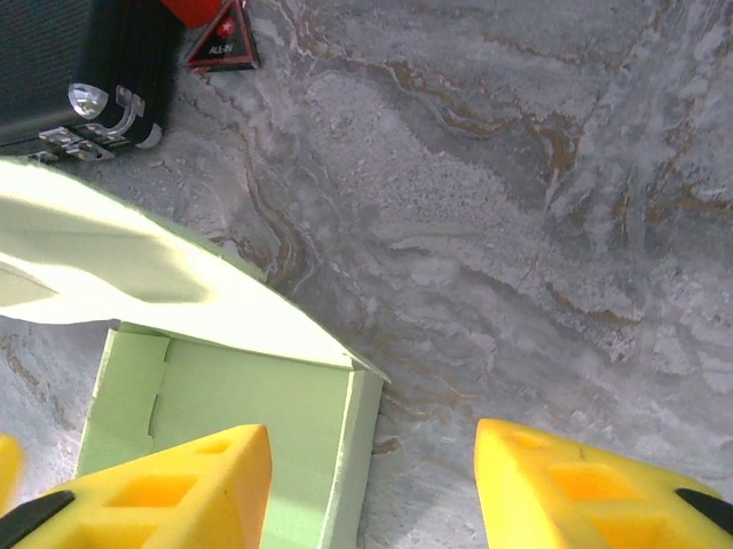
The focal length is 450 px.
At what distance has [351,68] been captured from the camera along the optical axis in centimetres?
27.5

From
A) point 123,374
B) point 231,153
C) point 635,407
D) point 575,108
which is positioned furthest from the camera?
point 231,153

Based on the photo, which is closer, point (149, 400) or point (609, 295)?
point (609, 295)

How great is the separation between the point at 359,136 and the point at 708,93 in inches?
6.68

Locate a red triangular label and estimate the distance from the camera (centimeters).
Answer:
(223,40), 31.3 centimeters

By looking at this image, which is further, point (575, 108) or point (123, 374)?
point (123, 374)

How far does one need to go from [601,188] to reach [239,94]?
0.237 meters

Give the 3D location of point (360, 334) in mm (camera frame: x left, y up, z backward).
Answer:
(4, -31, -237)

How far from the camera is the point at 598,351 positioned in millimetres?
192

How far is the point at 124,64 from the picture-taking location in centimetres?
29.0

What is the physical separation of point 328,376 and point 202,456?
164mm

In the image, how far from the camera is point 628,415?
0.602ft

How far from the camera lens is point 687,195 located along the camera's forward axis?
192 mm

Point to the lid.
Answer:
[138, 263]

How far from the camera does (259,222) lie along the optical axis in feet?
0.911

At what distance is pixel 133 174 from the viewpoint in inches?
13.12

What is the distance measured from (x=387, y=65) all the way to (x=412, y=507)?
0.791ft

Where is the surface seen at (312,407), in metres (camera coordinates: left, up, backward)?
(0.030, -0.071, -0.238)

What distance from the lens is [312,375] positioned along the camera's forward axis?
24.2 cm
